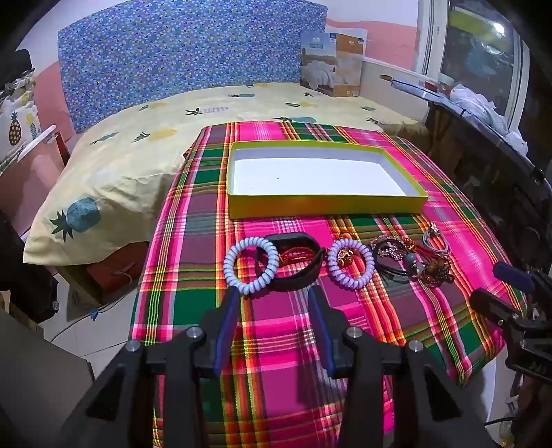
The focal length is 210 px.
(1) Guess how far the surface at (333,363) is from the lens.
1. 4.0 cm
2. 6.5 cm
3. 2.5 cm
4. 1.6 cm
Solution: 2
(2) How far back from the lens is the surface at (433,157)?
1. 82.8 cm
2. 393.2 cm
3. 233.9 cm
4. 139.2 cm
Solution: 1
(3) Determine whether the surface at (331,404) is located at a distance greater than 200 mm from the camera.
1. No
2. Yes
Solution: 1
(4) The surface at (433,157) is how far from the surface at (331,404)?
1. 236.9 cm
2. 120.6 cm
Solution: 2
